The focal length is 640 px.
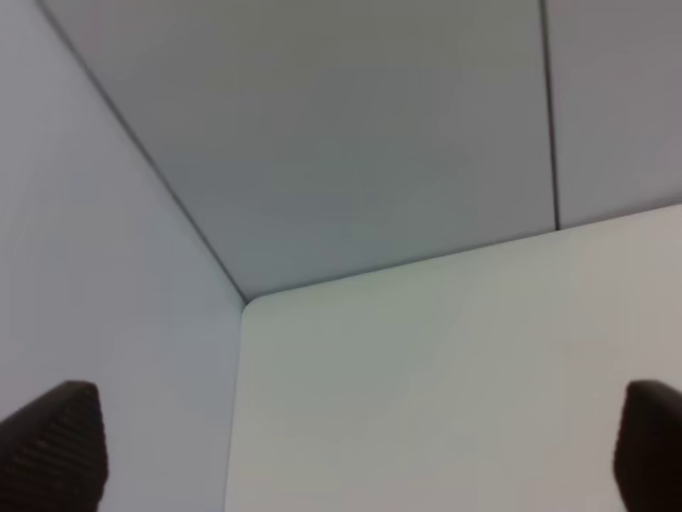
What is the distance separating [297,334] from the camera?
2.624 ft

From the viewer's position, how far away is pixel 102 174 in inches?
23.38

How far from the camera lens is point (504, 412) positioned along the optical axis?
25.87 inches

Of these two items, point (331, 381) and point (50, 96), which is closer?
point (50, 96)

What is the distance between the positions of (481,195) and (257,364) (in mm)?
335

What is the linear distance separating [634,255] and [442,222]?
0.214m

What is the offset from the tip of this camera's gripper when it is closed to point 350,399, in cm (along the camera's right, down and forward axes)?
(0.0, 12.6, 59.6)

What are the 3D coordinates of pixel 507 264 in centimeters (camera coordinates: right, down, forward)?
(19.1, 0.5, 77.1)

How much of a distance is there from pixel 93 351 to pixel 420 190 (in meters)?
0.376

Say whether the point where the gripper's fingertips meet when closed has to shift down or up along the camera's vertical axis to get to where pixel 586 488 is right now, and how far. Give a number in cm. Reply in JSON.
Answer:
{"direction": "down", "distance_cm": 17.7}

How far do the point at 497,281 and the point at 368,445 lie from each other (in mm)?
242

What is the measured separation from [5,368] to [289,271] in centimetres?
41.2

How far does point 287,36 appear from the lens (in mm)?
565

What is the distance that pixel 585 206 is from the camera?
753 millimetres

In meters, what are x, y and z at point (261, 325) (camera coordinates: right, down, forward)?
(-0.109, 0.085, 0.827)

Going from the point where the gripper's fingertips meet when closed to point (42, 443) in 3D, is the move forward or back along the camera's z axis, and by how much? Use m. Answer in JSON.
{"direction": "back", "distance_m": 0.026}

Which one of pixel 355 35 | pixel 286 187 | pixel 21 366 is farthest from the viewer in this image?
pixel 286 187

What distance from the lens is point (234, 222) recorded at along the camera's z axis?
74.1cm

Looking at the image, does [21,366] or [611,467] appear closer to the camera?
[21,366]

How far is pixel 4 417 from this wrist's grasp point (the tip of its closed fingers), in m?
0.386

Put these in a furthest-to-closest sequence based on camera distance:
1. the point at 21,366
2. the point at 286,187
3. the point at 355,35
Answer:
the point at 286,187, the point at 355,35, the point at 21,366

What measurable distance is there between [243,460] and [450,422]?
0.759ft

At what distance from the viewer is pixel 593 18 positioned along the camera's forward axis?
1.892 feet

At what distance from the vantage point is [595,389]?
25.37 inches

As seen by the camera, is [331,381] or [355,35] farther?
[331,381]

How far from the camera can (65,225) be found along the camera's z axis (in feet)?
1.725

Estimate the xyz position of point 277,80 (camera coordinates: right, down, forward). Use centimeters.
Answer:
(-6.4, -16.5, 59.8)
